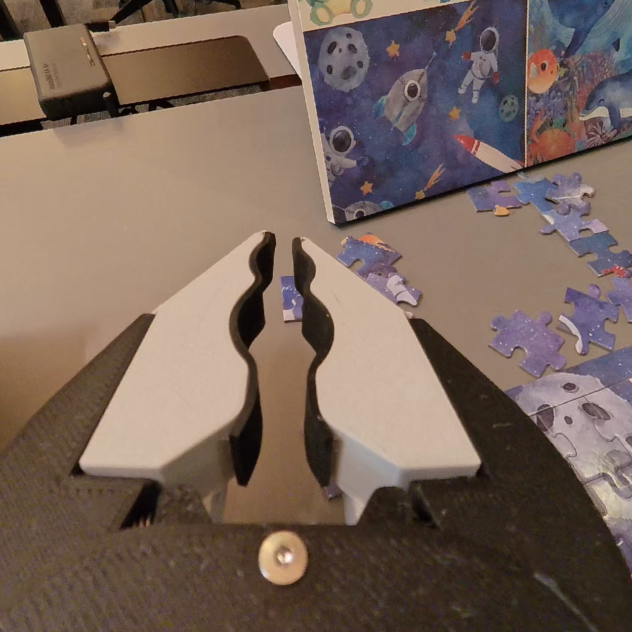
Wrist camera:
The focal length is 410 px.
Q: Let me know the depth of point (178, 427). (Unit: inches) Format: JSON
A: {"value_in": 2.8}
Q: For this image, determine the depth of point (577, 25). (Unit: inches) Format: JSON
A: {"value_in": 10.4}
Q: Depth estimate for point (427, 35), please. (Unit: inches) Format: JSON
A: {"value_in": 9.1}
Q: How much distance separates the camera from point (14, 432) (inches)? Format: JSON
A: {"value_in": 7.5}
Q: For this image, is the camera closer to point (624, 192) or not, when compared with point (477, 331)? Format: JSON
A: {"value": false}
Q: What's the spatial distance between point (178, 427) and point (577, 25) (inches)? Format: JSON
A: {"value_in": 13.7}
